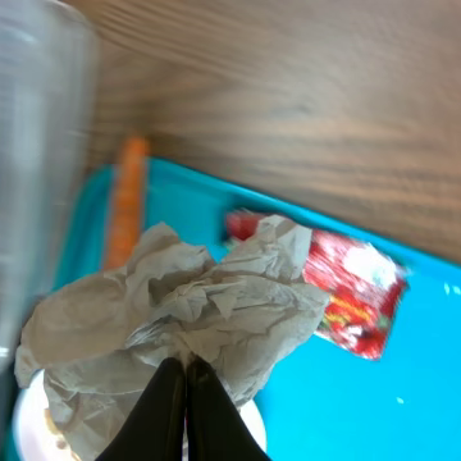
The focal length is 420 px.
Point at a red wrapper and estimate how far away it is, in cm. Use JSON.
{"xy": [348, 269], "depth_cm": 27.5}
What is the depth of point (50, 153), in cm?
26.9
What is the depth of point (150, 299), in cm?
11.0
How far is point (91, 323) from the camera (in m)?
0.116
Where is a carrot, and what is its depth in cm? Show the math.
Location: (129, 185)
Opposite edges: (112, 201), (144, 205)
Size in pixels = √((144 − 112)² + (205 − 201)²) = 32 px
True size ≈ 1.9 cm
Distance from the camera = focal length × true size ÷ size in pixels = 420 × 1.9 ÷ 32 = 24.9 cm
